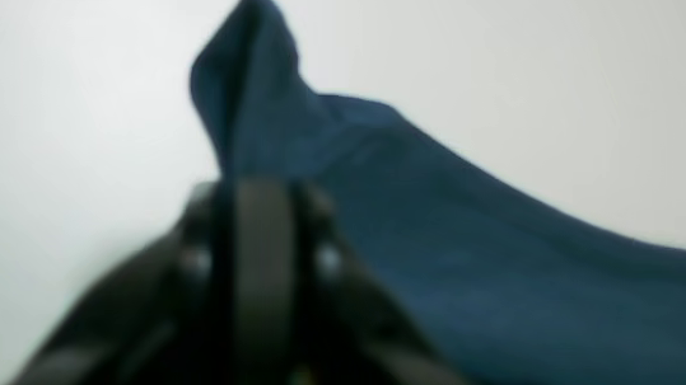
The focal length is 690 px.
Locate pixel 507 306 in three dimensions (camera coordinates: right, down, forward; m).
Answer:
(0.044, 0.032, 0.194)

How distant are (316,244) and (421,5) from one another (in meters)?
0.139

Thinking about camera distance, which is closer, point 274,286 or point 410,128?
point 274,286

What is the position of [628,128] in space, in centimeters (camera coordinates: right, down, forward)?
(9.0, -1.9, 24.3)

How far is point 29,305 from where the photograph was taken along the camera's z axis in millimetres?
158

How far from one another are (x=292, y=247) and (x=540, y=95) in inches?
5.81

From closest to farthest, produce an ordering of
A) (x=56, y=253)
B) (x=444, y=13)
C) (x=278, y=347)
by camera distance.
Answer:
(x=278, y=347) → (x=56, y=253) → (x=444, y=13)

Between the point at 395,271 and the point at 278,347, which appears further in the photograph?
the point at 395,271

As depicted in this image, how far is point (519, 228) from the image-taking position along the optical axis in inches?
8.05

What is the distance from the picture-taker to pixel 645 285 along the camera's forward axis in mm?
216

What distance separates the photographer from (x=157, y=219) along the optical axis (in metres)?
0.176

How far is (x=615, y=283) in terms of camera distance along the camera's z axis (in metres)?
0.212

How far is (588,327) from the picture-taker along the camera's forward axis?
20.2 centimetres

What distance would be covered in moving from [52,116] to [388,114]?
0.090m

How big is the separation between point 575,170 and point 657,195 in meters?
0.031

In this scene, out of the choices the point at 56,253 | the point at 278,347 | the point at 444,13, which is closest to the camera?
the point at 278,347

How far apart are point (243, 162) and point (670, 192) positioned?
14.5cm

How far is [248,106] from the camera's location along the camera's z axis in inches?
7.11

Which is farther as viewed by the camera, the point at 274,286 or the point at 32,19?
the point at 32,19

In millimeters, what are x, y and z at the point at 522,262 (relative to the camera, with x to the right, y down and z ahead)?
(49, 20, 202)

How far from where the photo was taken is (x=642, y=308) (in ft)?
0.695

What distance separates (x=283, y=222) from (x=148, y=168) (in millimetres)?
80

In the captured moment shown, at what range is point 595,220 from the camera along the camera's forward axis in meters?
0.225
